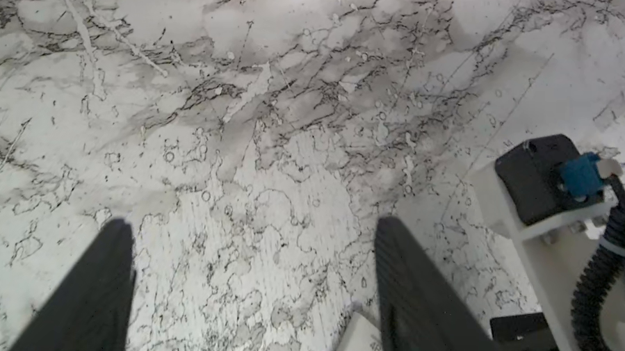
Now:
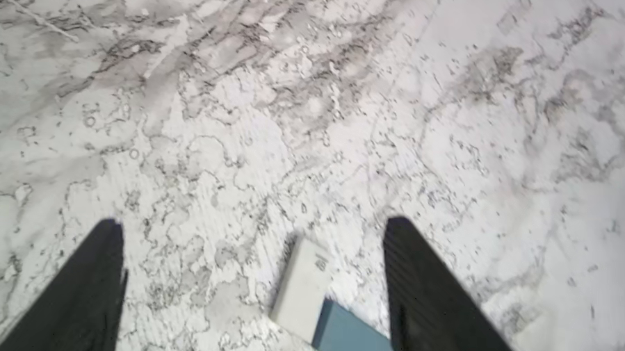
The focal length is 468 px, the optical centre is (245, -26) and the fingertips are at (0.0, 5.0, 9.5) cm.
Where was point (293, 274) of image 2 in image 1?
[346, 349]
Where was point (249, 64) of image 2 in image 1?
[325, 123]
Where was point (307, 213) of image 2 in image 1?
[367, 288]
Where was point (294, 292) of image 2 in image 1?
out of view
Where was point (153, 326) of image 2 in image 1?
out of view
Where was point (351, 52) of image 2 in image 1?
[430, 125]
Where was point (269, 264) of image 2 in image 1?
[323, 334]
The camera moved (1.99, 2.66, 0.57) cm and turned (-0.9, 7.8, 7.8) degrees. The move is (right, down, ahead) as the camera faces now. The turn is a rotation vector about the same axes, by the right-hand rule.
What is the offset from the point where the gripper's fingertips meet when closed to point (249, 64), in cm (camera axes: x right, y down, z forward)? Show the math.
In image 1: (325, 123)
Lens distortion: small, but non-square pixels can throw off triangulation
Depth ~ 31.1 cm
Right of the camera ~ 0.3 cm
Down from the camera ~ 5.6 cm
From the fingertips = (right, down, depth) - fingertips = (0.3, 5.6, 31.1) - (0.0, 5.0, 9.5) = (0.3, 0.6, 21.6) cm
If I closed now, would that point be between the fingertips? no
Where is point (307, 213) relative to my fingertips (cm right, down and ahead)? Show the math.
In image 1: (367, 288)
Lens distortion: small, but non-square pixels can throw off triangulation
Depth ~ 29.0 cm
Right of the camera ~ 3.8 cm
Down from the camera ~ 13.9 cm
From the fingertips = (right, down, depth) - fingertips = (3.8, 13.9, 29.0) - (0.0, 5.0, 9.5) = (3.8, 8.9, 19.5) cm
If I closed now, would that point be between the fingertips? no
